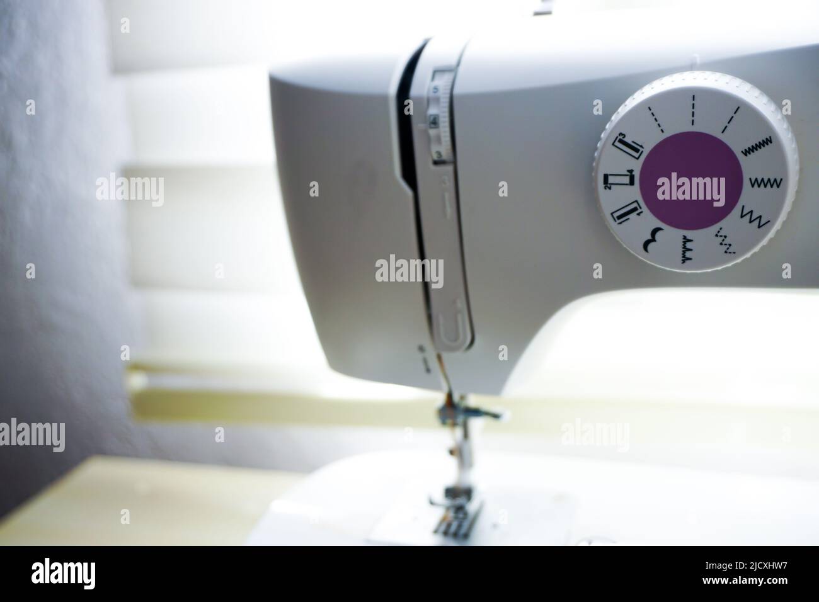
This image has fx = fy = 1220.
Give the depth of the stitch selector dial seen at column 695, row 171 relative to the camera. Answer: 451 mm
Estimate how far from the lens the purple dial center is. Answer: 453 mm
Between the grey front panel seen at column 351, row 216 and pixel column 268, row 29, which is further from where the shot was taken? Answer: pixel column 268, row 29
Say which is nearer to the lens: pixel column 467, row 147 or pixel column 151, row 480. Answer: pixel column 467, row 147
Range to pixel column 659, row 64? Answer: 455 mm
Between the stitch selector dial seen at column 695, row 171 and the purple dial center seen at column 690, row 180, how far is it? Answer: 4 mm
